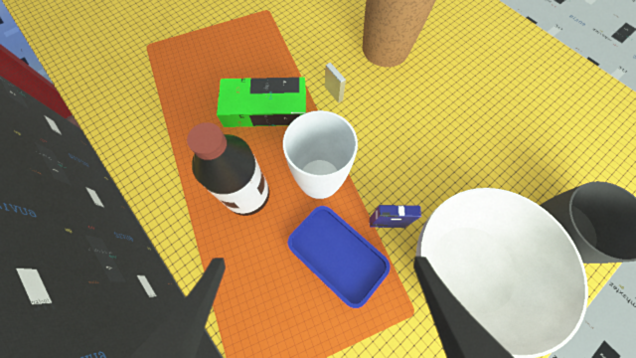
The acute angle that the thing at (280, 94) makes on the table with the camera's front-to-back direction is 88 degrees.
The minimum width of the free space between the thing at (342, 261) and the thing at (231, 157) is 55 mm.
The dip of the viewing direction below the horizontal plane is 69 degrees.
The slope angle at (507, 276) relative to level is 0 degrees.
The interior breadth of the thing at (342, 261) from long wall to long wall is 65 mm.
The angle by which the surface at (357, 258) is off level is 0 degrees.
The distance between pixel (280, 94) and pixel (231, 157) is 178 mm.
